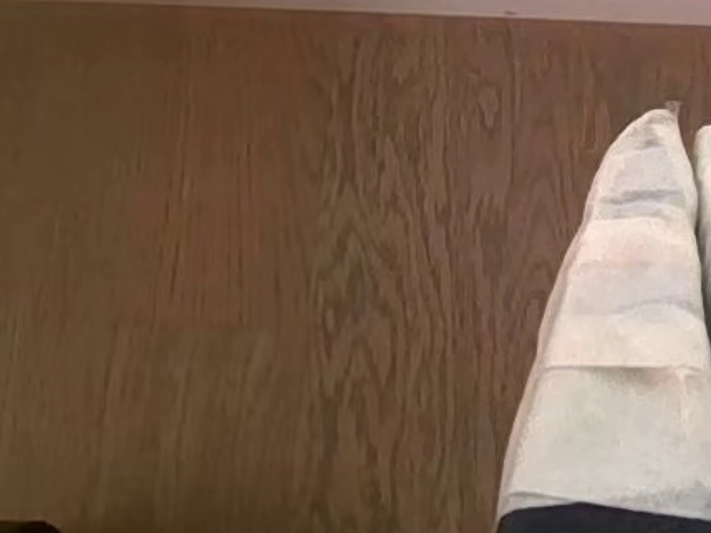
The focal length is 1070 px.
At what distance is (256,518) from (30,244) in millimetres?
245

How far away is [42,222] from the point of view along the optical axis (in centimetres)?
79.2

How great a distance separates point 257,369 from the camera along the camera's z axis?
741 mm

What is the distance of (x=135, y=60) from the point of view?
80.3cm

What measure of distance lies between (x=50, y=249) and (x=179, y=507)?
198mm

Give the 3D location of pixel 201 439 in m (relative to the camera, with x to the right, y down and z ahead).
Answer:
(-0.095, 0.112, 0.740)

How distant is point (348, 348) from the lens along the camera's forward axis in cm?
73.1

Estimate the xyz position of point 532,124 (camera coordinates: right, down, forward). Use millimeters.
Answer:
(123, -98, 734)

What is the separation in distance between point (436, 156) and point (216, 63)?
0.567 ft

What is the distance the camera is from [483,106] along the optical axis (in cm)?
74.4

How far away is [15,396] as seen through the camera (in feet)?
2.528

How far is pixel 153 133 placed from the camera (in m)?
0.789

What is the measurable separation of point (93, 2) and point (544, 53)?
327 mm

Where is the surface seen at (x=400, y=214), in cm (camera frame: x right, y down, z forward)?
(3.3, -3.6, 74.2)

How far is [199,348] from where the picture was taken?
2.467ft

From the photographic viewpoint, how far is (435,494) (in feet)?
2.303
